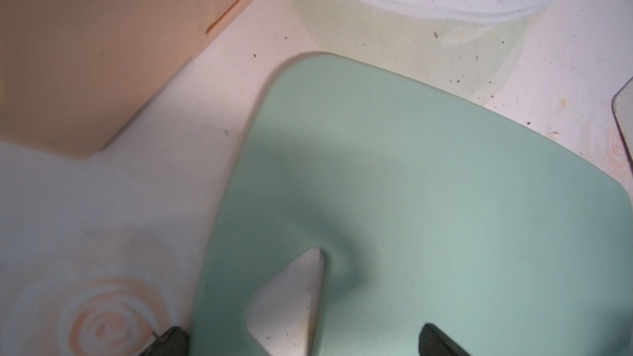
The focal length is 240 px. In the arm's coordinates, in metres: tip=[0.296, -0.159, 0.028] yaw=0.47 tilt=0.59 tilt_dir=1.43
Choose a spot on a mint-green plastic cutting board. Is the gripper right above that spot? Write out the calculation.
Mint-green plastic cutting board: at (472, 230)
Spot straight below the gripper: (296, 309)
Offset right in the image: about 0.108 m
Offset up in the image: about 0.026 m
Image right, in the arm's axes = (cos(yaw), sin(yaw)) = (cos(0.47), sin(0.47)) = (0.892, 0.453)
Image up, in the arm's axes = (-sin(yaw), cos(yaw)) = (-0.453, 0.892)
Move = offset right * image right + offset up * image up = 0.108 * (0.892, 0.453) + 0.026 * (-0.453, 0.892) = (0.085, 0.072) m
Target = tip + move = (0.296, -0.159) + (0.085, 0.072) = (0.381, -0.087) m
Distance to move = sqrt(0.085^2 + 0.072^2) = 0.111 m
Lined up (within 0.02 m)? 0.111 >= 0.02, so no
